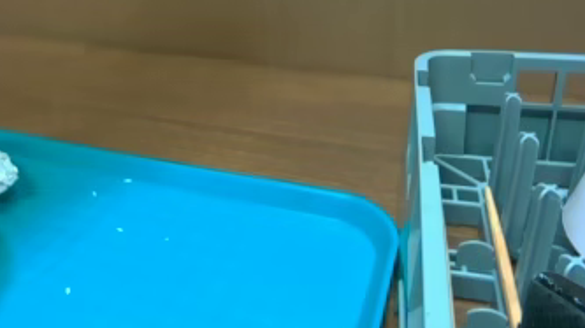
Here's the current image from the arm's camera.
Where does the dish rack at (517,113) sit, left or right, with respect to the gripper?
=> right
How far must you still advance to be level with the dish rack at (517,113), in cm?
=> 27.9
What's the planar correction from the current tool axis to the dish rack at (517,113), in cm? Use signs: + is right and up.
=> (18.3, -10.4)
